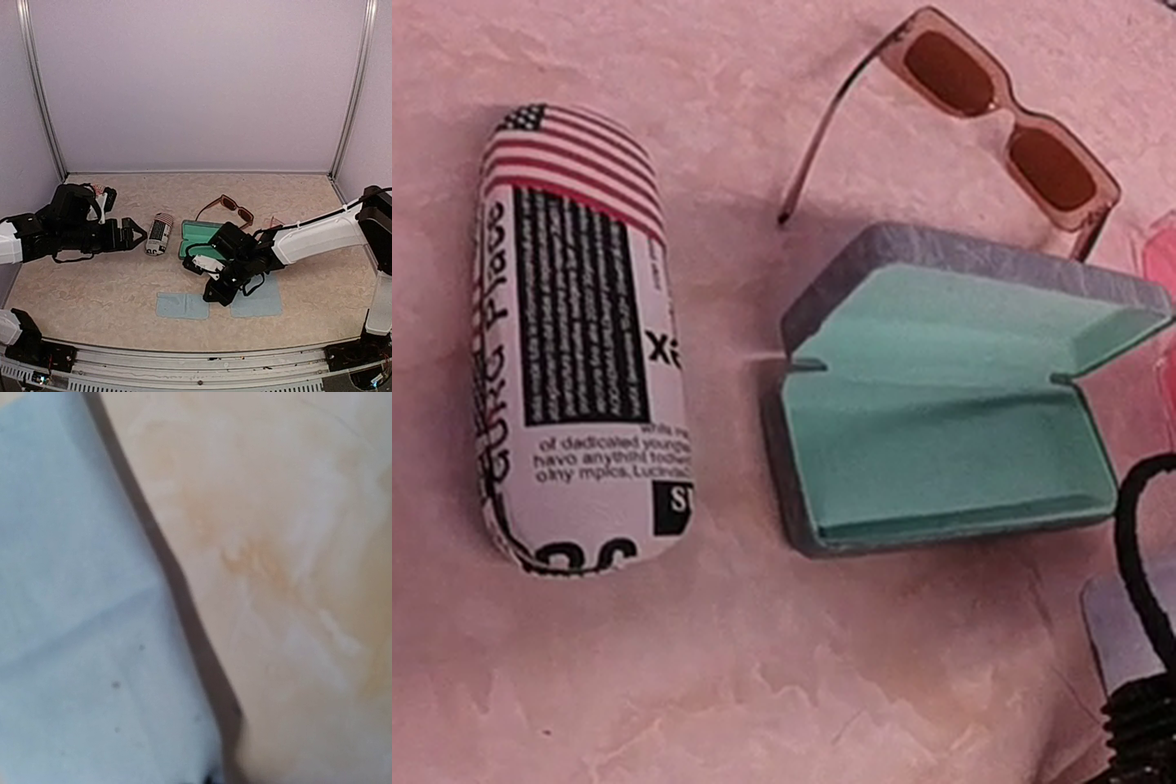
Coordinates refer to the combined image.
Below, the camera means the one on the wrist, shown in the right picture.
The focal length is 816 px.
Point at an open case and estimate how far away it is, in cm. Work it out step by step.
Pixel: (940, 427)
Endpoints: (926, 543), (996, 244)
Size in pixels = √((996 - 926)² + (543 - 244)²) = 307 px
Real size ≈ 10.9 cm
Depth = focal length × real size / size in pixels = 816 × 10.9 / 307 = 29.0 cm
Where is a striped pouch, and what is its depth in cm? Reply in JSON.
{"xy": [570, 370], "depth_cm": 21.9}
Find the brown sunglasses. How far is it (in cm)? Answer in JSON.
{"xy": [1052, 169], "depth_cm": 39.8}
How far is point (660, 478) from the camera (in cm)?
23.0
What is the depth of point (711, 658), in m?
0.257
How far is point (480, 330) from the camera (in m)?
0.225
